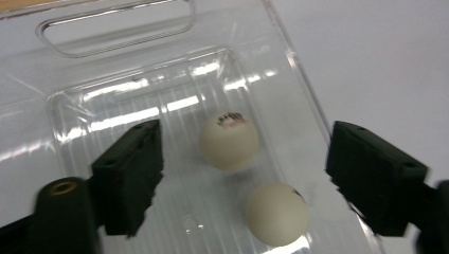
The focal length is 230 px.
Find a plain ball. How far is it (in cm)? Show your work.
Location: (275, 213)
Edge pixels: (249, 227), (304, 200)
Span in the image = sqrt((304 - 249)^2 + (227 - 200)^2) = 61 px
Real span ≈ 3.9 cm
Depth = focal length * real span / span in the image = 230 * 3.9 / 61 = 14.7 cm
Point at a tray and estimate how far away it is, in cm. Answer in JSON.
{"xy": [122, 100], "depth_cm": 17.7}
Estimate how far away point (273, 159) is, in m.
0.180
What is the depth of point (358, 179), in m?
0.080
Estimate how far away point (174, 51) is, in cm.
19.0
